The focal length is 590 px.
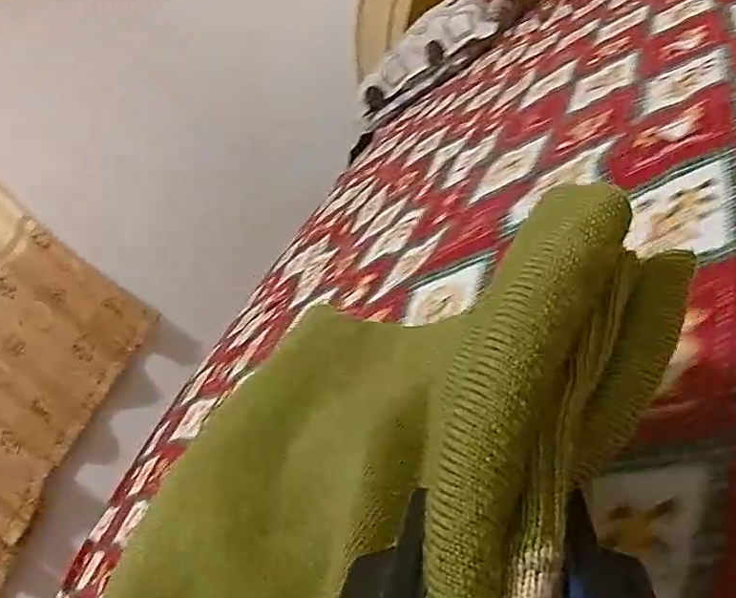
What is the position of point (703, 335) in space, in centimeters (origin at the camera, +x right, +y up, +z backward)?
(13.2, -1.3, -20.6)

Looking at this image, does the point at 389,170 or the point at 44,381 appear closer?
the point at 389,170

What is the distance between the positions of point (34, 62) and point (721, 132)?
237.6 centimetres

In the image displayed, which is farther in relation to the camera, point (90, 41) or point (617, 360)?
point (90, 41)

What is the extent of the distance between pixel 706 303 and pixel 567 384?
154 mm

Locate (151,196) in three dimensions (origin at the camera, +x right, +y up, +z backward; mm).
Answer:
(-817, 386, -2069)

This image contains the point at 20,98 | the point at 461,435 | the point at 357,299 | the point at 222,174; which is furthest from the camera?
the point at 222,174

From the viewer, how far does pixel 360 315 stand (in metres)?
0.543

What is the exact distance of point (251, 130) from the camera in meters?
2.426

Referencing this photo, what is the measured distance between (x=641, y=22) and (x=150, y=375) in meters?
1.771

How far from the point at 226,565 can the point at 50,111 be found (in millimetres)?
2240

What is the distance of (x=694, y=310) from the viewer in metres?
0.220

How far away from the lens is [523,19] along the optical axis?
1.281 meters

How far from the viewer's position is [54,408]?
162.6 cm

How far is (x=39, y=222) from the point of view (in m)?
1.780

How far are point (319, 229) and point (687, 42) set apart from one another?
84.3cm

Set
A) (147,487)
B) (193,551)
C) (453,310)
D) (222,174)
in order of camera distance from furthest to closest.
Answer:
1. (222,174)
2. (147,487)
3. (453,310)
4. (193,551)

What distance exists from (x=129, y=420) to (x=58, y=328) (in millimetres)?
380

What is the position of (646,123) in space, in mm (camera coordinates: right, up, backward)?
(197, 133, -381)

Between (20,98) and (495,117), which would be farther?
(20,98)

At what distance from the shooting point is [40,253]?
1.721 meters

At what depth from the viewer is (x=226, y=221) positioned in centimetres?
222.8

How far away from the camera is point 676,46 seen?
451mm
